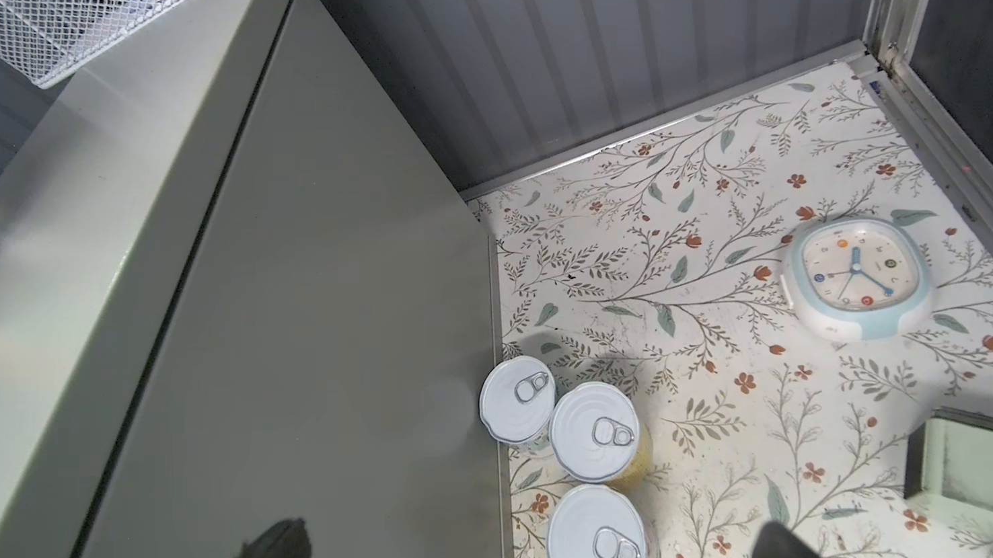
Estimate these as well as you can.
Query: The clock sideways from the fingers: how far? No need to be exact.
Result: 11 inches to the right
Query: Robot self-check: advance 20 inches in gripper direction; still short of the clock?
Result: no
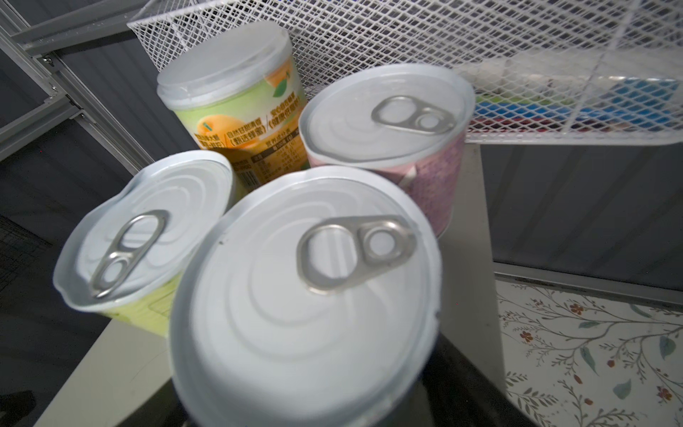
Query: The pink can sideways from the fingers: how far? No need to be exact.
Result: 1 inch to the right
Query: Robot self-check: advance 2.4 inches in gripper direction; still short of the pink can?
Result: no
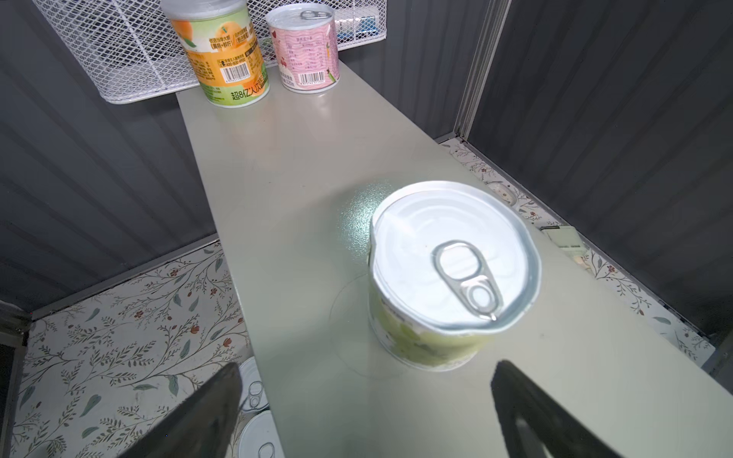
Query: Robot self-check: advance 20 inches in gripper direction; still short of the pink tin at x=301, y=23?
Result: no
